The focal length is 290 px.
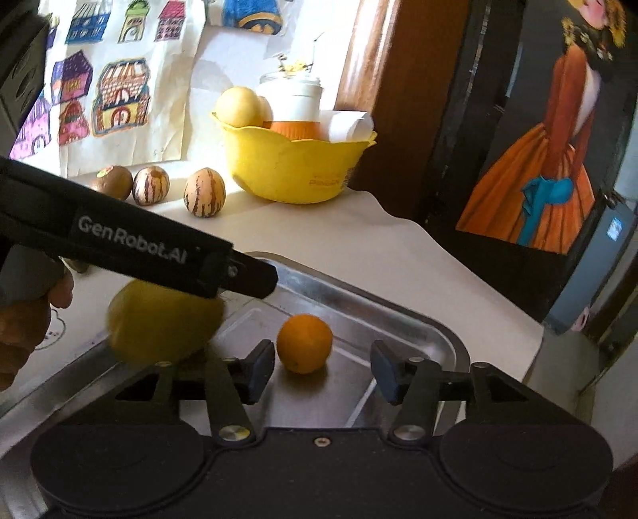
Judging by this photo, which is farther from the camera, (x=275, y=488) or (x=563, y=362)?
(x=563, y=362)

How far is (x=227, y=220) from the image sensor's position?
31.4 centimetres

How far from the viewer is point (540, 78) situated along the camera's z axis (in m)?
0.439

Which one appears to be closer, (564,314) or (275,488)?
(275,488)

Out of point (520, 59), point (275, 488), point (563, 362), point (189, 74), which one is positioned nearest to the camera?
point (275, 488)

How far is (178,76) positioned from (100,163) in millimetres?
158

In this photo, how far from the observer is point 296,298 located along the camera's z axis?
9.07 inches

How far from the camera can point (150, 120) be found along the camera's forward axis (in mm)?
318

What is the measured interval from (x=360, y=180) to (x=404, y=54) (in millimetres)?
227

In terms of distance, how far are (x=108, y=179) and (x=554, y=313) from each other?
1.876 m

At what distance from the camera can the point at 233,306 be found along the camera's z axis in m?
0.212

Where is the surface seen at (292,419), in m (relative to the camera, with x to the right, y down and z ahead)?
(-0.016, 0.077, 0.146)

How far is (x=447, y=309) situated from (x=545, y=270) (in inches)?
35.22

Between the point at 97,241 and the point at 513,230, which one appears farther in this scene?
the point at 513,230

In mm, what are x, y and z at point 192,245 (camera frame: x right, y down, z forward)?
(-40, -9, 87)

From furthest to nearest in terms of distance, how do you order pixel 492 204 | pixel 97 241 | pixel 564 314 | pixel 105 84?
pixel 564 314 > pixel 492 204 > pixel 105 84 > pixel 97 241

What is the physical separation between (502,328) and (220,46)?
1.656ft

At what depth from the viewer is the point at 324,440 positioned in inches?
2.14

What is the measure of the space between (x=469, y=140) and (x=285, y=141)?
0.457m

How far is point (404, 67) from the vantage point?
37.3 centimetres

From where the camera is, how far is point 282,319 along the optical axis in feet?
0.688

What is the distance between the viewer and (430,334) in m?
0.196

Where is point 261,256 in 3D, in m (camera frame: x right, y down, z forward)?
(-0.052, -0.016, 0.254)
